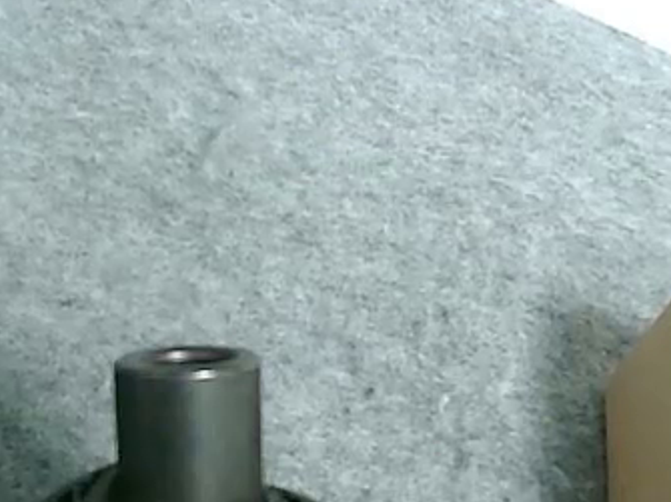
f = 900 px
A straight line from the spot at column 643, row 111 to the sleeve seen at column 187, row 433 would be 30.6 centimetres long.
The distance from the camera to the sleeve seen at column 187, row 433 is 10.8 centimetres.
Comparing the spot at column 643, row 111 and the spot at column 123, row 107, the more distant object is the spot at column 643, row 111.
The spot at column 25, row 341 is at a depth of 20.3 centimetres.
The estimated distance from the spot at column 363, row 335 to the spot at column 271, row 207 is 4.9 centimetres.
